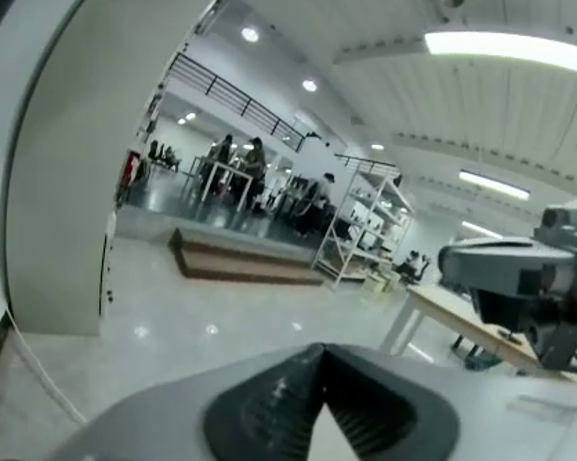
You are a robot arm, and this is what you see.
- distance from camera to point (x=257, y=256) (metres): 2.27
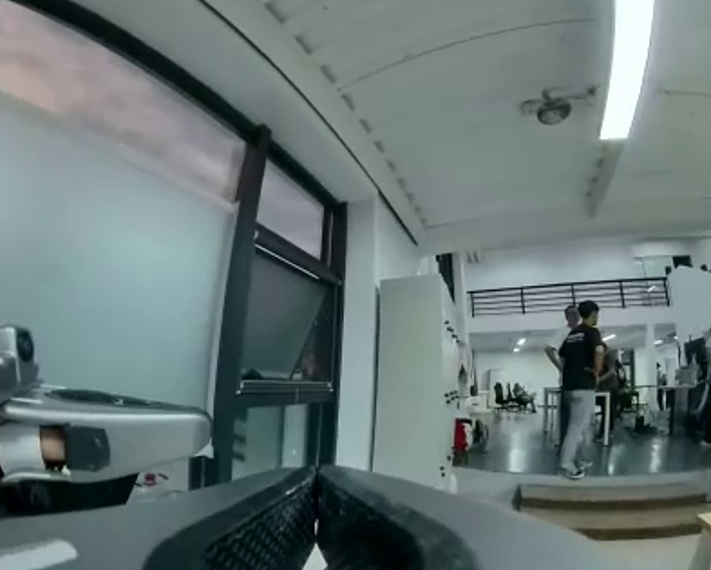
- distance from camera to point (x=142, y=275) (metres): 0.86
